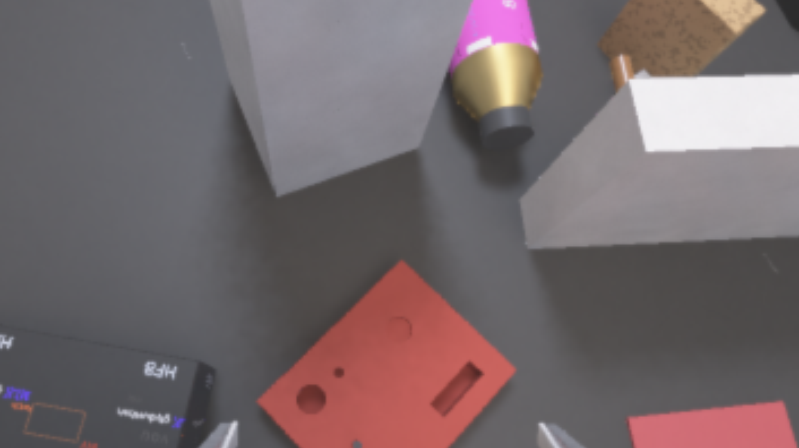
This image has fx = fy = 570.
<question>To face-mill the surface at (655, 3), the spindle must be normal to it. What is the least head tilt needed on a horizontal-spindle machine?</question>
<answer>Approximately 0°.</answer>
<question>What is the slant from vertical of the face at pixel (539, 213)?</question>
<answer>Approximately 0°.</answer>
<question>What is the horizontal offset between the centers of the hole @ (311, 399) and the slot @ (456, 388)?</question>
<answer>Approximately 7.6 centimeters.</answer>
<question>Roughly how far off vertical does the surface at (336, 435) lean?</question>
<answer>Approximately 90°.</answer>
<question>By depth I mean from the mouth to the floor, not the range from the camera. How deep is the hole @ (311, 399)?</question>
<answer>Approximately 1.4 centimeters.</answer>
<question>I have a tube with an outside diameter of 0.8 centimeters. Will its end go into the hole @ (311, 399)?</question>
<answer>Yes.</answer>
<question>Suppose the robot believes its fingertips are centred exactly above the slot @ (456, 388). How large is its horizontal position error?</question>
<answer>Approximately 5.5 centimeters.</answer>
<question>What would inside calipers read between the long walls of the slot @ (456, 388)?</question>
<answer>Approximately 1.0 centimeters.</answer>
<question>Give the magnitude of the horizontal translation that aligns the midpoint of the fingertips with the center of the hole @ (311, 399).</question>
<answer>Approximately 2.9 centimeters.</answer>
